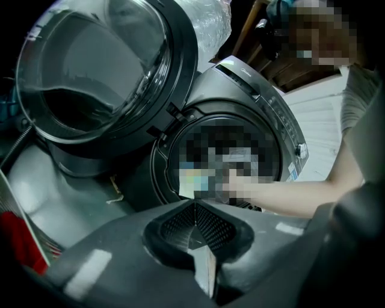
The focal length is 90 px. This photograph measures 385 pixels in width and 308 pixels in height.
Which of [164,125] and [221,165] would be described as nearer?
[164,125]

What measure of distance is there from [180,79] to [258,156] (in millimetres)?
337

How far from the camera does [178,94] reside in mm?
201

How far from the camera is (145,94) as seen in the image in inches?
6.10

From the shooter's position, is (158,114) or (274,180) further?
(274,180)

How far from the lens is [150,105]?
7.25 inches

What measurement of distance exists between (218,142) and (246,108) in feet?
0.502

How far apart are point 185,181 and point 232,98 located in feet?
1.070

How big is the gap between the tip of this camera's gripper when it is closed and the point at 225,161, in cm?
20.1

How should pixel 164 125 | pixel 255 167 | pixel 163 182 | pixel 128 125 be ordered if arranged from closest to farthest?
pixel 128 125, pixel 164 125, pixel 255 167, pixel 163 182

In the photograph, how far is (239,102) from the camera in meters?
0.249

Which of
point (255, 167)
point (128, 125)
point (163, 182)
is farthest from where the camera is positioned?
point (163, 182)

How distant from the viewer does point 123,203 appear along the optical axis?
0.371m

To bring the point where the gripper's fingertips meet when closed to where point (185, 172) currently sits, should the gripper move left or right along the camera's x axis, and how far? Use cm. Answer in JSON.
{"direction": "left", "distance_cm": 3.4}

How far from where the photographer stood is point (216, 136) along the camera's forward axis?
0.945 feet

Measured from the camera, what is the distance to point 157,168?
327mm

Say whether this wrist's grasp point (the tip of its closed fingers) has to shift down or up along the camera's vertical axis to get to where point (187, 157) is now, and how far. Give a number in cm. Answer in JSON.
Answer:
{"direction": "up", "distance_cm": 4.9}

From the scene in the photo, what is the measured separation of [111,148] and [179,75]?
260 mm

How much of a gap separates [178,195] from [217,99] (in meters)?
0.369

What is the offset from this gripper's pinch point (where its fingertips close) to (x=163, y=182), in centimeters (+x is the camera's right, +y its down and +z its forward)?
(-12.3, 5.0, 22.6)

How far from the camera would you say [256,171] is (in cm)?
28.6

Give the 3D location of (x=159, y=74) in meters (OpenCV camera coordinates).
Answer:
(-0.070, -0.170, 0.143)

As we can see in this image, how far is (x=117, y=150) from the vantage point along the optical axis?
216 mm

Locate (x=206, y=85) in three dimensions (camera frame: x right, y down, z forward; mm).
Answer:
(46, -235, 256)

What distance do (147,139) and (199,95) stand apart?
215 millimetres

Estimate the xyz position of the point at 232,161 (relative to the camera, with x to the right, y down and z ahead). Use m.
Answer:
(0.126, 0.020, 0.281)
